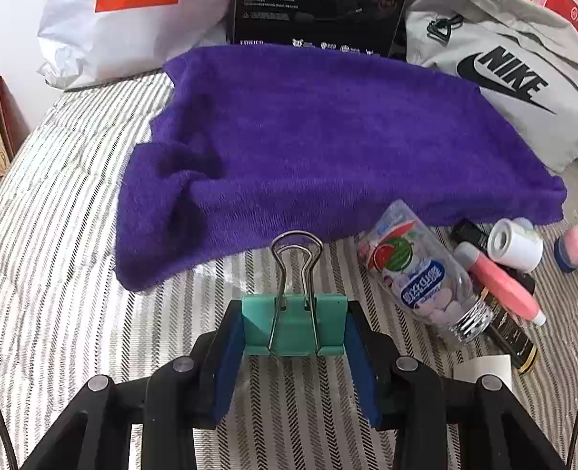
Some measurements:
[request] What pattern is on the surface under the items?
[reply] Thin dark and light stripes
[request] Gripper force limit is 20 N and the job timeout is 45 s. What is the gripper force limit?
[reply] The gripper force limit is 20 N.
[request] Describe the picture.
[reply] A black and blue gripper is at a green binder clip on a striped fabric surface, with a folded purple towel, a clear candy bottle and other small items around it, and bags behind.
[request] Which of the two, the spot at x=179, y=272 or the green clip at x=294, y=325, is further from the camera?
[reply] the spot at x=179, y=272
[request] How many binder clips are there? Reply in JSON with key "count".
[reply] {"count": 1}
